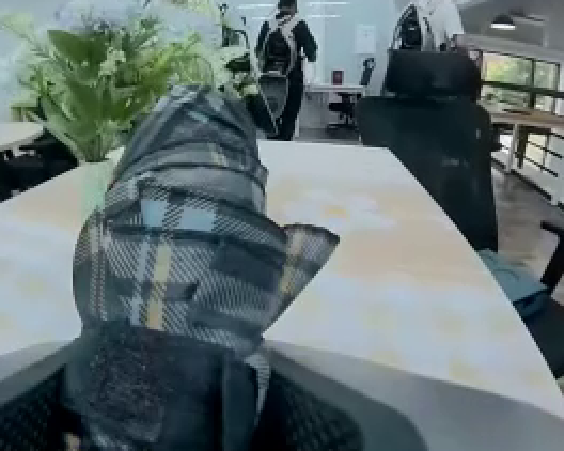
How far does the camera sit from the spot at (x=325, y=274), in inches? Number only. 17.1
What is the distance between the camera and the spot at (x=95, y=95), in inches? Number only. 10.1
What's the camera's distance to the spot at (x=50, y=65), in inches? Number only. 8.6
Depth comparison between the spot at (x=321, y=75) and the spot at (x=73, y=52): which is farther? spot at (x=321, y=75)
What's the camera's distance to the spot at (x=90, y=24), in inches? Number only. 8.5
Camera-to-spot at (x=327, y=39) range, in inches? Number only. 225.0
